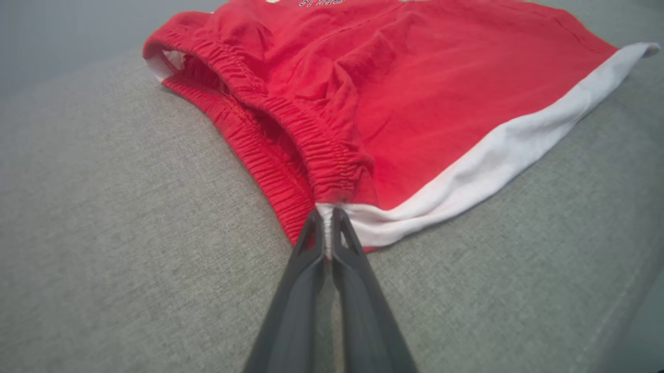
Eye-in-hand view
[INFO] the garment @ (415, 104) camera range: 152 mm.
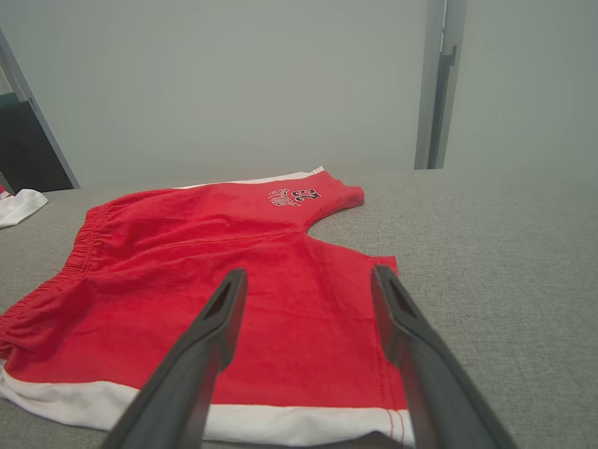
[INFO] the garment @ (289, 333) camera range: 202 mm.
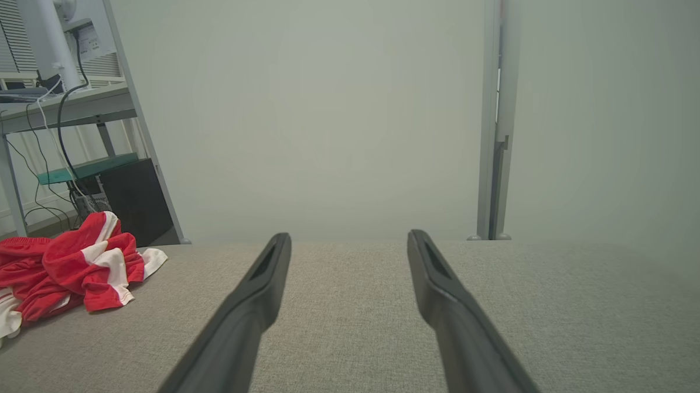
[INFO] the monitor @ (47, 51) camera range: 977 mm.
